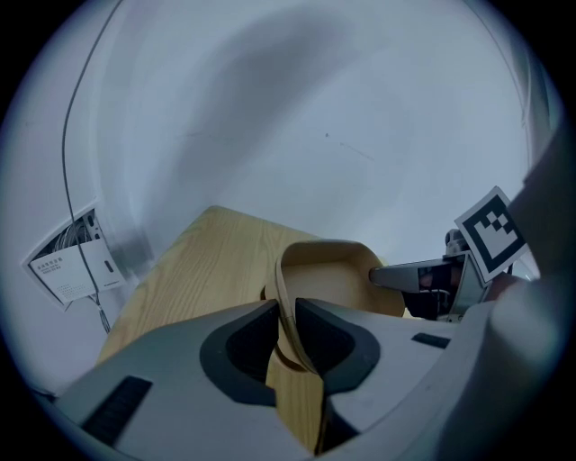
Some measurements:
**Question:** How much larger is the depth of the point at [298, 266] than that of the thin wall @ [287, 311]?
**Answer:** Just about 5.5 cm.

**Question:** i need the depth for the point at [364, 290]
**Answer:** Depth: 17.2 cm.

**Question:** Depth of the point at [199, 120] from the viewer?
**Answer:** Looks like 21.8 cm.

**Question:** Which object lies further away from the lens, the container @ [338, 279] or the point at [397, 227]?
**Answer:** I'd go with the point at [397, 227].

